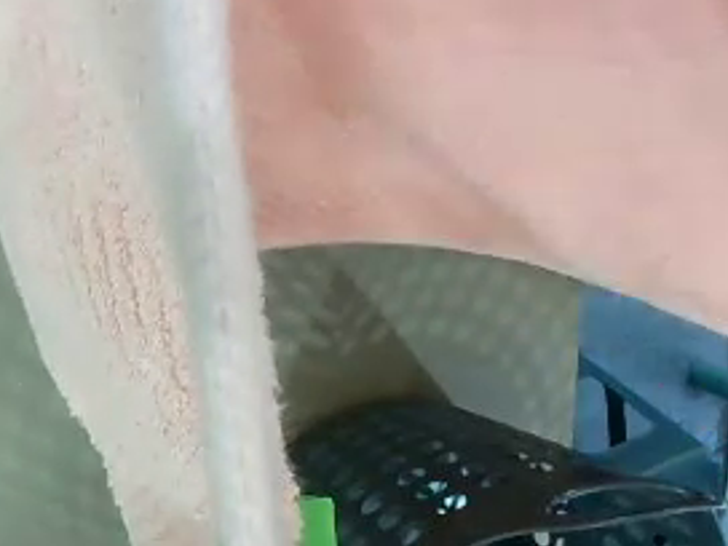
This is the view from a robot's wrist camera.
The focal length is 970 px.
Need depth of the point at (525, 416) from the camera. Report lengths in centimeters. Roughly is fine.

about 64 centimeters

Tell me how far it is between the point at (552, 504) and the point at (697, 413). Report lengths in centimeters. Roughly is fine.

about 175 centimeters

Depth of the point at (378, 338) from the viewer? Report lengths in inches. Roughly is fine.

about 23 inches

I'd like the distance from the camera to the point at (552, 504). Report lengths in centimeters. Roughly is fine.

about 38 centimeters

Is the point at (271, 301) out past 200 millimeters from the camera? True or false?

true

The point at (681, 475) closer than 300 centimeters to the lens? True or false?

true

